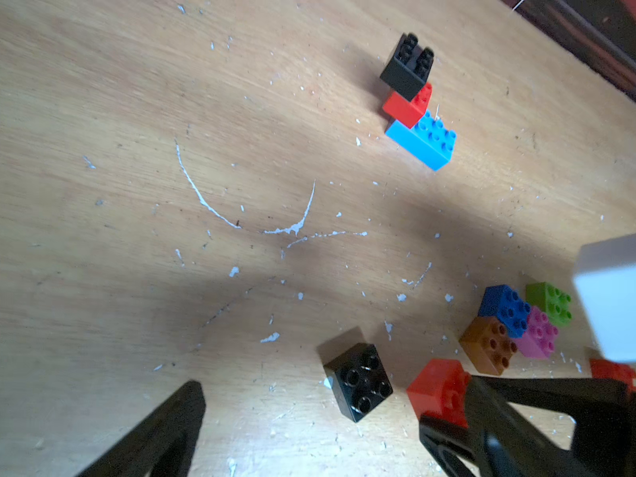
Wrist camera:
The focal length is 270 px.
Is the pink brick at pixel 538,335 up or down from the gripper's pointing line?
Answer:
down
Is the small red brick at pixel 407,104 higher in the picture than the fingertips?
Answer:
yes
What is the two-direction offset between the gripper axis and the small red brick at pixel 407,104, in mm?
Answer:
67 right, then 82 up
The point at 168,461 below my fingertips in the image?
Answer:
yes
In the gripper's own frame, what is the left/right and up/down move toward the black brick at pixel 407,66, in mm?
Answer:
61 right, then 107 up
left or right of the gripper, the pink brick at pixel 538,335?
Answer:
right
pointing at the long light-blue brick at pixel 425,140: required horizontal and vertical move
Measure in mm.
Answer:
90 right, then 55 up
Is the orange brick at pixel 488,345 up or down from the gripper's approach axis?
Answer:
down
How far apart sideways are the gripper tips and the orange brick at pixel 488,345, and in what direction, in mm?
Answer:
126 right
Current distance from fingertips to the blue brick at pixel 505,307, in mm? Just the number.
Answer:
203
